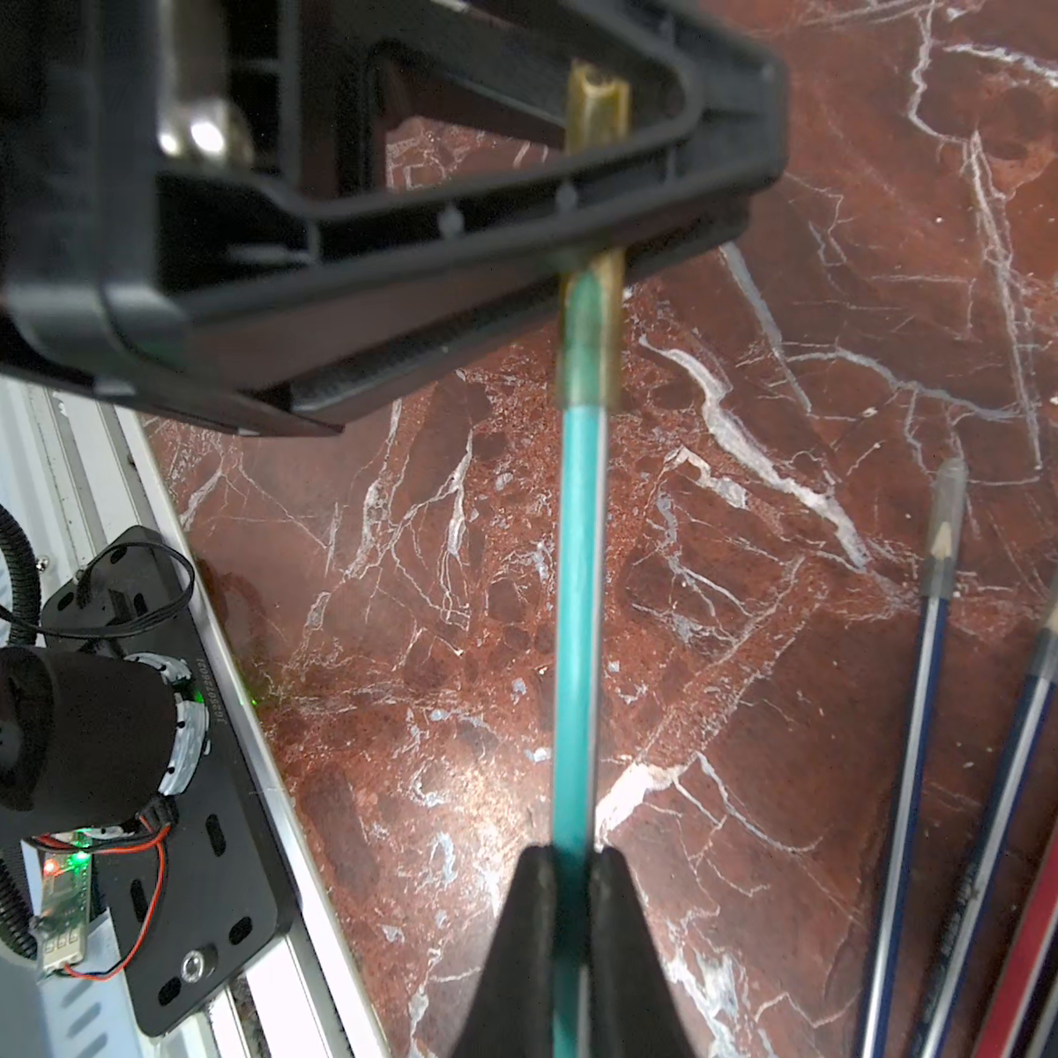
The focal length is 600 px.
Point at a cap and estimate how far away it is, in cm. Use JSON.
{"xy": [952, 475], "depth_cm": 20.5}
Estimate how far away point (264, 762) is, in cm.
25.1
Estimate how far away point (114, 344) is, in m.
0.060
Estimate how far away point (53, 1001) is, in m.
0.242
